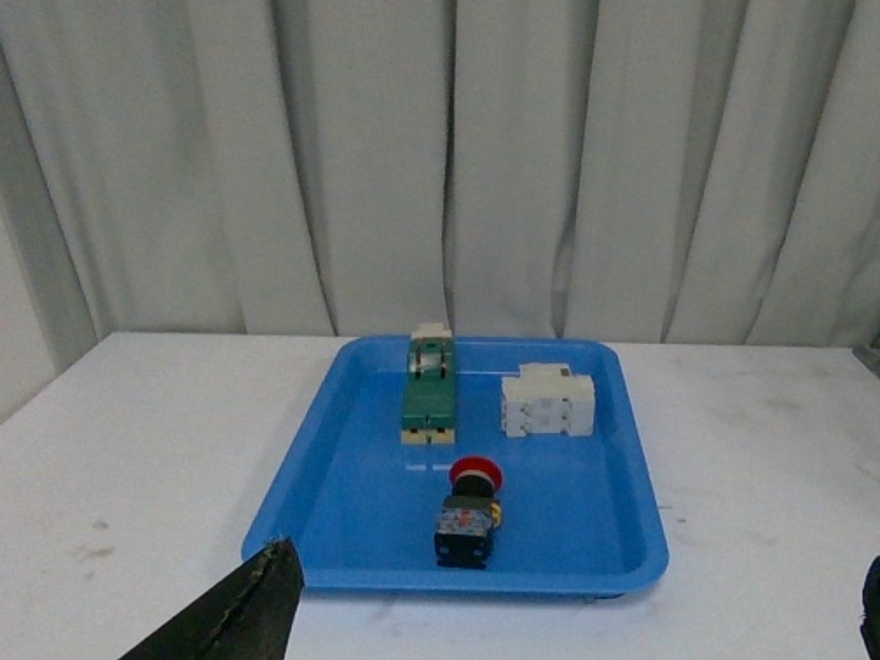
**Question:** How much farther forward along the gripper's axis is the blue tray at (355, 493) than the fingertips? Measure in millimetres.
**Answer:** 347 mm

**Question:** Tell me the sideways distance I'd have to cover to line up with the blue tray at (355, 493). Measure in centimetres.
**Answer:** left by 12.4 cm

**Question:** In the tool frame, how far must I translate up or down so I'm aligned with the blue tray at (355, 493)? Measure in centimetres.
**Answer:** down by 25.4 cm

